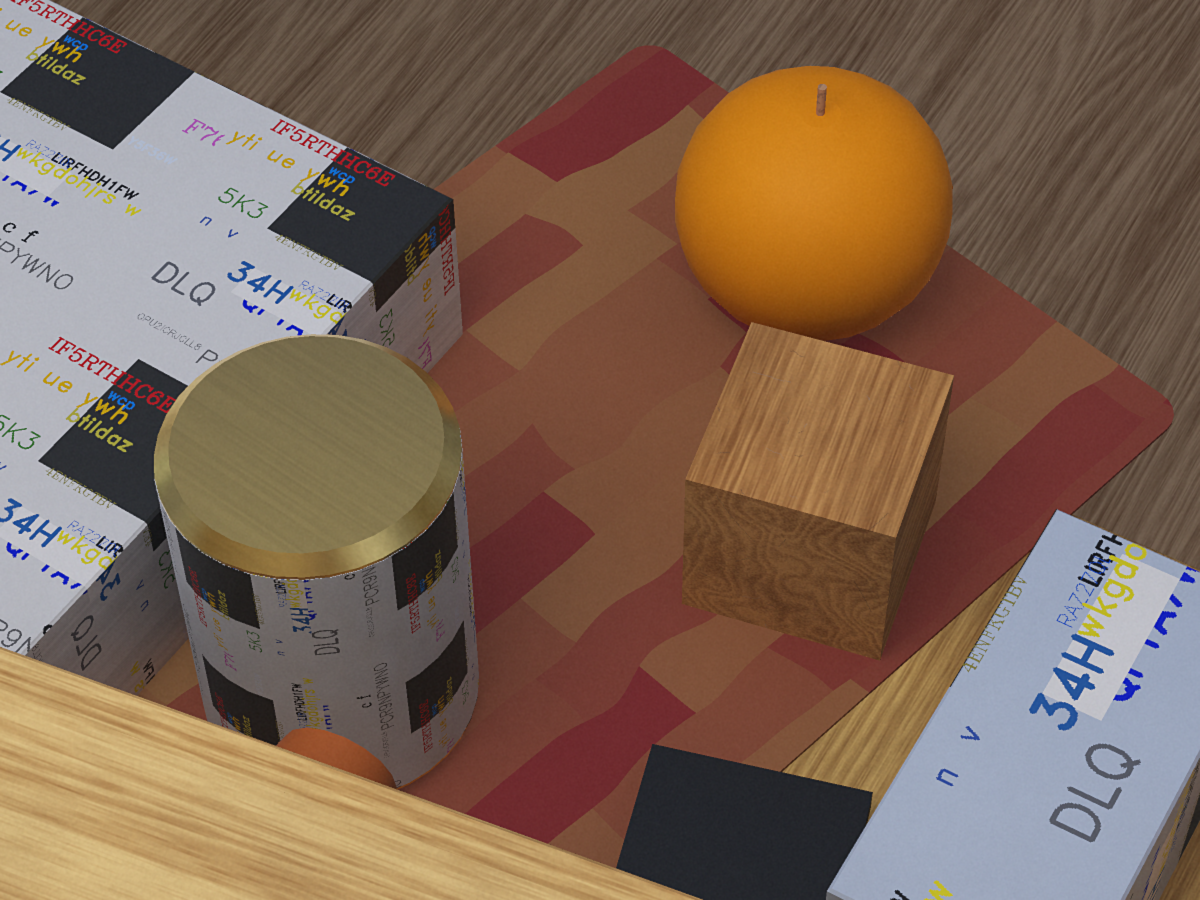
How far does the camera sit from the can at x=324, y=547?
1. 0.65 m
2. 1.09 m
Answer:
1. 0.65 m
How much is the distance from the can at x=324, y=547 to the cube at x=814, y=489?
1. 0.09 m
2. 0.03 m
3. 0.14 m
4. 0.05 m
Answer:
3. 0.14 m
The cube at x=814, y=489 — depth?
1. 0.73 m
2. 1.38 m
Answer:
1. 0.73 m
I'm trying to tell which is farther from the camera, the spot at pixel x=545, y=355 or the spot at pixel x=48, y=543.
1. the spot at pixel x=48, y=543
2. the spot at pixel x=545, y=355
Answer:
2. the spot at pixel x=545, y=355
How much distance separates the camera from the spot at pixel x=597, y=689?
1. 0.76 m
2. 1.60 m
Answer:
1. 0.76 m
Report the depth value at the spot at pixel x=237, y=457.
1. 0.36 m
2. 0.67 m
Answer:
2. 0.67 m
What's the range from the camera to the spot at pixel x=1066, y=517?
1. 1.49 m
2. 3.15 m
3. 6.68 m
4. 0.70 m
Answer:
4. 0.70 m
